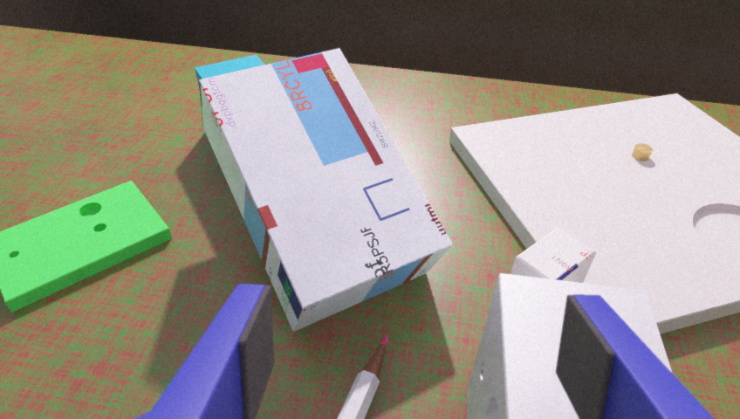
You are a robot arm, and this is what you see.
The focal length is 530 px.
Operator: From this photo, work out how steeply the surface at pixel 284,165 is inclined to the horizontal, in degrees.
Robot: 24 degrees
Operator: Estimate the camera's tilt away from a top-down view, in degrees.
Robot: 48 degrees
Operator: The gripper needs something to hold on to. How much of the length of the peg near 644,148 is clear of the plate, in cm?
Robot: 0.7 cm
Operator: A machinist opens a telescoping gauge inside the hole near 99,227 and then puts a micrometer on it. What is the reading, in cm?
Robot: 0.7 cm
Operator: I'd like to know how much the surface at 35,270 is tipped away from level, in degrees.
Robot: 0 degrees
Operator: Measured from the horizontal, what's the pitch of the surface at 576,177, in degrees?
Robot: 0 degrees
